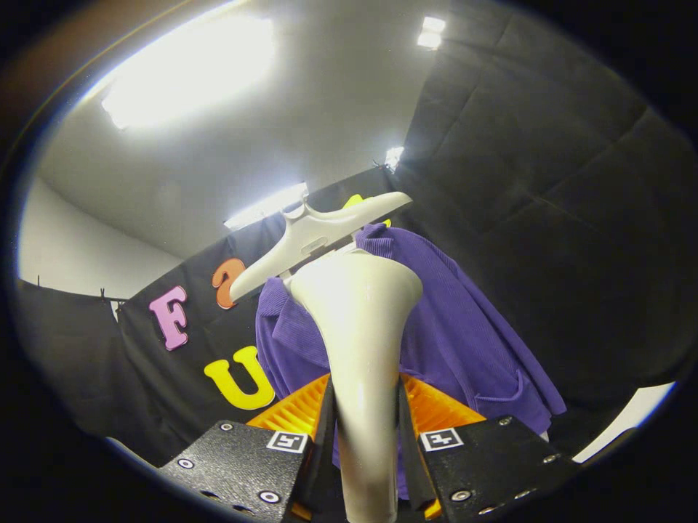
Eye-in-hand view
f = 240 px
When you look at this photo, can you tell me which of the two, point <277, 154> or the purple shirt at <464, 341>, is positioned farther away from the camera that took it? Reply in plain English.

In terms of distance to the camera, between point <277, 154> and the purple shirt at <464, 341> the larger belongs to point <277, 154>.

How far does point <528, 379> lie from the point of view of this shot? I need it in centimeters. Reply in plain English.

From where the picture was taken, point <528, 379> is about 24.0 centimeters away.

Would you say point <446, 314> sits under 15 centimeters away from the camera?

No

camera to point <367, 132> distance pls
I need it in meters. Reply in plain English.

Looking through the camera, point <367, 132> is about 2.334 meters away.

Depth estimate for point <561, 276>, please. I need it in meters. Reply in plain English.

The distance from the camera to point <561, 276> is 0.508 meters.

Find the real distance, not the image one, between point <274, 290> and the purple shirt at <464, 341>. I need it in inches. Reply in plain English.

Going straight from point <274, 290> to the purple shirt at <464, 341> covers 11.6 inches.

